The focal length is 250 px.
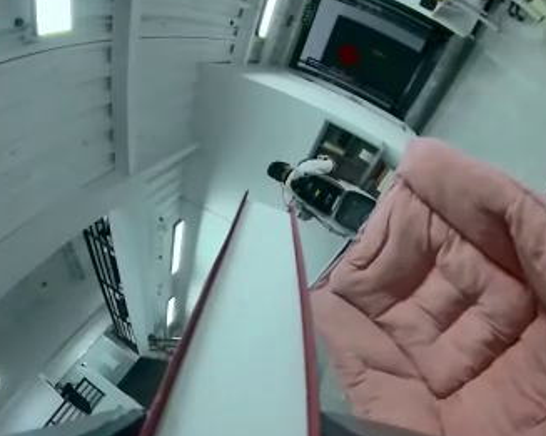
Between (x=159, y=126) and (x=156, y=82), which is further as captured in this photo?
(x=159, y=126)

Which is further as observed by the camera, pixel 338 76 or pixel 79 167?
pixel 338 76

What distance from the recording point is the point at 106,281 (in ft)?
12.51

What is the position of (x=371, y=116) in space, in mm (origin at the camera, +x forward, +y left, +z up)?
(3258, -1262, 1324)

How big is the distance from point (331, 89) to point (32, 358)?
760.9cm

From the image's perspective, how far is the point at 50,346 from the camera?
368.8cm

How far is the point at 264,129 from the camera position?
2833mm

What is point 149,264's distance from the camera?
3.46 m

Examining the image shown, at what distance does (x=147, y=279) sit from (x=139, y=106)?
2.60 meters

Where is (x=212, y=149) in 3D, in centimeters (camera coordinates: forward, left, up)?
(316.4, 72.8, 88.0)

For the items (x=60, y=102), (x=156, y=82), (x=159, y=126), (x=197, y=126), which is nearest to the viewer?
(x=60, y=102)

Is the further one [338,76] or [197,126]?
[338,76]

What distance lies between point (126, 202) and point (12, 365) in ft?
14.65

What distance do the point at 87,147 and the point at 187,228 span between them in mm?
2313

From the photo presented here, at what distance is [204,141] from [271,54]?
1.90m

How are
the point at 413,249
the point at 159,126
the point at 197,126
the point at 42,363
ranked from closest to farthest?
1. the point at 413,249
2. the point at 159,126
3. the point at 197,126
4. the point at 42,363

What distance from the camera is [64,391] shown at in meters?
3.71

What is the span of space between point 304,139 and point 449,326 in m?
2.42

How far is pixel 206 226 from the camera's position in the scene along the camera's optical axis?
3.79 meters

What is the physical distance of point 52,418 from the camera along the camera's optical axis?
3029 mm

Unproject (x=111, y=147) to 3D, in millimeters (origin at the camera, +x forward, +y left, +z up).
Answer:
(2056, 1434, 717)

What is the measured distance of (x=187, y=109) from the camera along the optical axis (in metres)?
2.88

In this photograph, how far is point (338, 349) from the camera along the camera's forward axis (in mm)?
632
